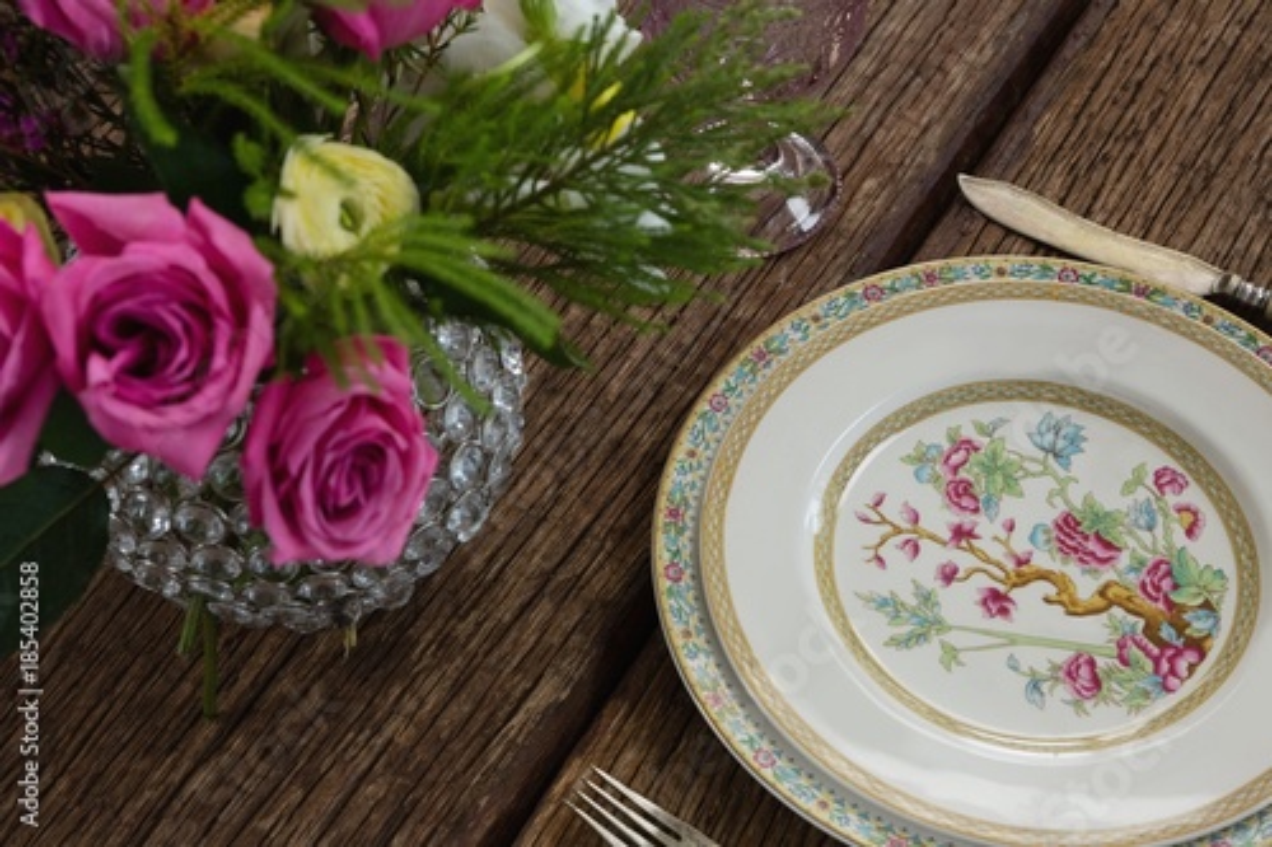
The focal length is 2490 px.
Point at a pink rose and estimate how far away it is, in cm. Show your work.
Location: (159, 321)
Edge pixels: (125, 194), (199, 474)
Apparent span = √((199 - 125)² + (474 - 194)²) = 290 px
Real span ≈ 8.0 cm
Distance = focal length · real span / apparent span = 2490 · 8.0 / 290 = 68.7 cm
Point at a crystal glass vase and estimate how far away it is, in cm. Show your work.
Location: (326, 596)
Edge pixels: (133, 581), (520, 428)
Apparent span = √((520 - 133)² + (581 - 428)²) = 416 px
Real span ≈ 14.9 cm
Distance = focal length · real span / apparent span = 2490 · 14.9 / 416 = 89.2 cm
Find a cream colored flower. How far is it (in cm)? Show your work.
Location: (339, 197)
Edge pixels: (276, 209), (413, 181)
Apparent span = √((413 - 276)² + (209 - 181)²) = 140 px
Real span ≈ 4.0 cm
Distance = focal length · real span / apparent span = 2490 · 4.0 / 140 = 71.1 cm
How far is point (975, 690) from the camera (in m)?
0.92
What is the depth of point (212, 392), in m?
0.68
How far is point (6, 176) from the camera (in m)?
0.80
